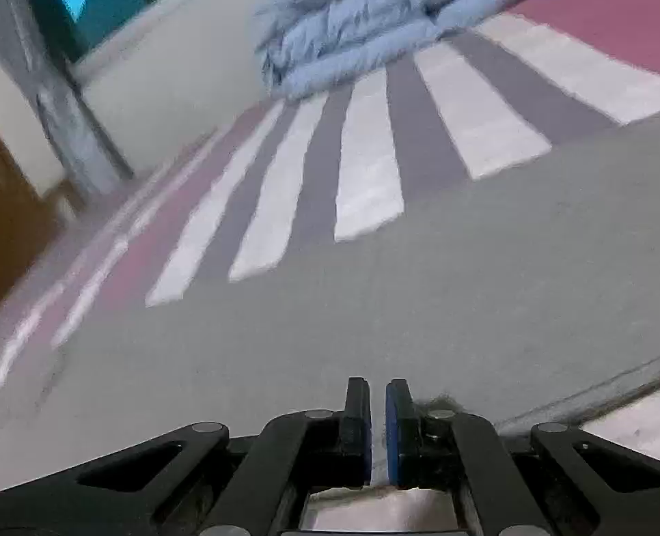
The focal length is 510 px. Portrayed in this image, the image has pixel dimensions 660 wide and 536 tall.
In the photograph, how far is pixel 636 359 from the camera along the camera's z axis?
5.74 inches

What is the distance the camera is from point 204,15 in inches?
62.18

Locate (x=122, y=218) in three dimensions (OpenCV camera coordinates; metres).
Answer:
(-0.404, -0.096, 0.933)

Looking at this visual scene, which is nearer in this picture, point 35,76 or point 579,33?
point 579,33

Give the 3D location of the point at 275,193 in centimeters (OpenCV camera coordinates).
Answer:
(-5.3, -7.2, 49.0)

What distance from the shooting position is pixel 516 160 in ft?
0.967

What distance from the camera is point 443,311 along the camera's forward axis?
0.219 metres

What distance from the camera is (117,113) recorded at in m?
1.749

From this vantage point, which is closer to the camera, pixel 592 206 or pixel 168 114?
pixel 592 206

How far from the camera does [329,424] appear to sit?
0.323ft

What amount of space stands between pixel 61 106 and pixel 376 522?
191.2 cm

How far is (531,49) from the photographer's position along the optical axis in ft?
1.537

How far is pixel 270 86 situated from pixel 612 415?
0.822 metres

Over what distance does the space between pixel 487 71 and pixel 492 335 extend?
0.367 m

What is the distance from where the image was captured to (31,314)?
757mm

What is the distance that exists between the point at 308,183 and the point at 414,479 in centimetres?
39.4

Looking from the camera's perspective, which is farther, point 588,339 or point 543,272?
point 543,272
